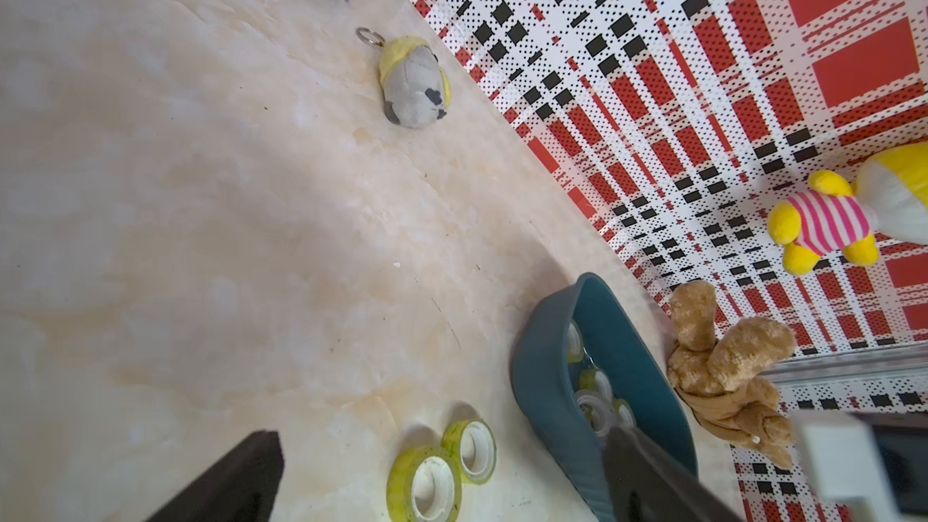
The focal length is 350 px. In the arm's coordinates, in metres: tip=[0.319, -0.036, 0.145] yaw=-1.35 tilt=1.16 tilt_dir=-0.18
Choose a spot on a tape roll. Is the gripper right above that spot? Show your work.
Tape roll: pixel (424, 479)
Where the gripper would land: (267, 459)
Gap right in the picture ≈ 0.103 m
Gap up in the picture ≈ -0.010 m
Picture right, in the arm's axes = (cos(yaw), sin(yaw)) = (cos(-1.35), sin(-1.35)) = (0.219, -0.976)
Picture up, in the arm's axes = (-sin(yaw), cos(yaw)) = (0.976, 0.219)
Move = gap right · picture right + gap up · picture up = 0.103 · (0.219, -0.976) + (-0.010) · (0.976, 0.219) = (0.013, -0.103) m
New position = tip + move = (0.319, -0.036) + (0.013, -0.103) = (0.332, -0.139) m
Length of the move = √(0.013² + (-0.103)²) = 0.104 m
Lined up (within 0.02 m)? 0.104 ≥ 0.02, so no
